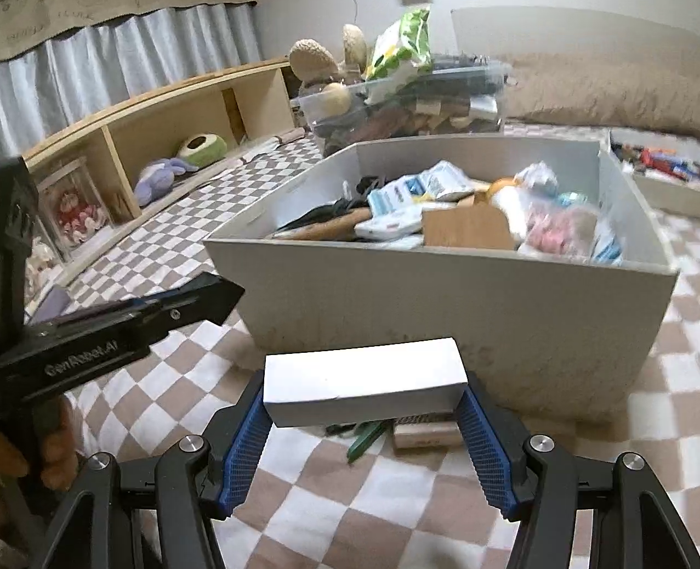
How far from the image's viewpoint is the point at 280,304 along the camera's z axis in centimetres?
23.9

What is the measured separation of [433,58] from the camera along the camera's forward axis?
0.476 m

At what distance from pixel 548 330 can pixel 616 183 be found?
17.6 centimetres

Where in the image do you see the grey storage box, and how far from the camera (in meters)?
(451,306), 0.162 meters

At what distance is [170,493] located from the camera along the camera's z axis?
5.4 cm

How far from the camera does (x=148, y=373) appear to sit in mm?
280

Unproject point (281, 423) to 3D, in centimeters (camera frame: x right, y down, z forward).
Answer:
(-2.3, 4.5, 10.2)

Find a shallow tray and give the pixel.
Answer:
[693, 191]

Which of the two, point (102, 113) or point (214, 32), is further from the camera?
point (214, 32)

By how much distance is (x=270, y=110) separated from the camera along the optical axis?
112.6 cm

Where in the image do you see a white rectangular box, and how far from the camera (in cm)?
(364, 389), 9.7 cm

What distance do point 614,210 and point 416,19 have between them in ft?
1.498

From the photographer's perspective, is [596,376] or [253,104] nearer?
[596,376]

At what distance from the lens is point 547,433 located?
0.163 metres

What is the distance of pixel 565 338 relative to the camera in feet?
0.453

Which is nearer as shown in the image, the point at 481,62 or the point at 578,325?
the point at 578,325

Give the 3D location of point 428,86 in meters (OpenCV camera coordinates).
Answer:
(0.118, -0.306, 0.450)

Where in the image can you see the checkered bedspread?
(693, 439)

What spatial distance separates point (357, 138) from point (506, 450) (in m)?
0.555

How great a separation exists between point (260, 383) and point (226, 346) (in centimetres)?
22.5

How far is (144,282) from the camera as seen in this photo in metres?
0.449
